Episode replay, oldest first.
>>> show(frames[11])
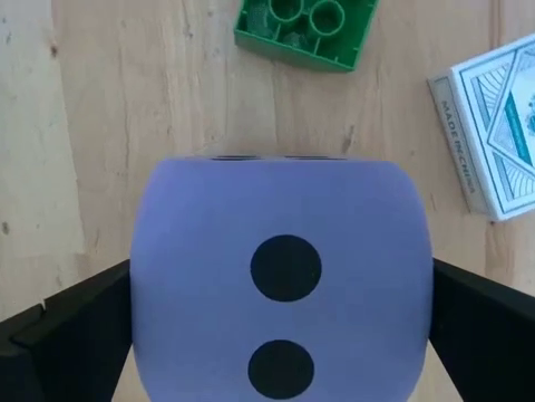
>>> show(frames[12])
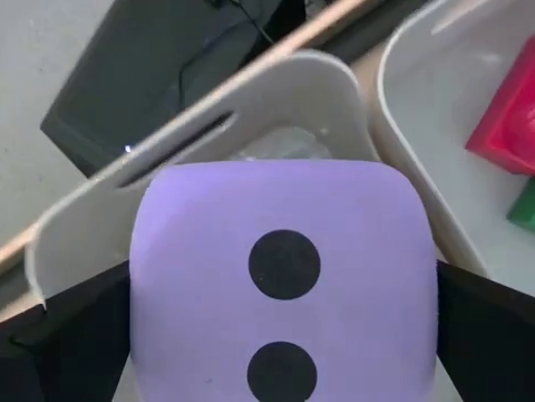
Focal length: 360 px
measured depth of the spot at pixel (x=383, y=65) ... 12 cm
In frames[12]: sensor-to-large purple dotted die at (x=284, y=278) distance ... 9 cm
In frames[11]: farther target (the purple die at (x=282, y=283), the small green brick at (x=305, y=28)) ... the small green brick
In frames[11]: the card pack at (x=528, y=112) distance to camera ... 15 cm
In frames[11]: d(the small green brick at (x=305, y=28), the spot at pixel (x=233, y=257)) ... 10 cm
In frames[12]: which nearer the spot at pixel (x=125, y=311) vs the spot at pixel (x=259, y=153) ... the spot at pixel (x=125, y=311)
